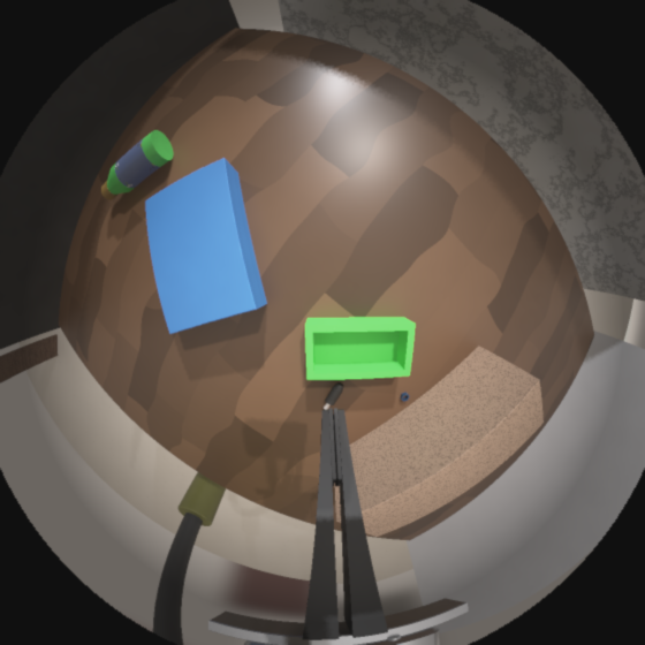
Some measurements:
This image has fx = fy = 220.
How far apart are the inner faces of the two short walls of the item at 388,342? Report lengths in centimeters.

About 8.8 cm

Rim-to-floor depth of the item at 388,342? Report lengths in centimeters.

About 2.5 cm

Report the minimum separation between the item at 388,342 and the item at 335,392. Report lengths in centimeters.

About 1.7 cm

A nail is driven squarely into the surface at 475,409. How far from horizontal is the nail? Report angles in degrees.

About 0 deg

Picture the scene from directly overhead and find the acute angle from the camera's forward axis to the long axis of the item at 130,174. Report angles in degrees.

About 70 deg

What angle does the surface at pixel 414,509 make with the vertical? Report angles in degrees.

About 90 deg

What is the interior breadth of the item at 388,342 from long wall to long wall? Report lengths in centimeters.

About 4.0 cm

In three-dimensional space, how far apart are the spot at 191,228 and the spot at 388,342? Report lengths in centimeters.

About 22.6 cm

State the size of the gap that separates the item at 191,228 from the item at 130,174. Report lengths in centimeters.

About 5.5 cm

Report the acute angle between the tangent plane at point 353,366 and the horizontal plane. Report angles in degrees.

About 86 deg

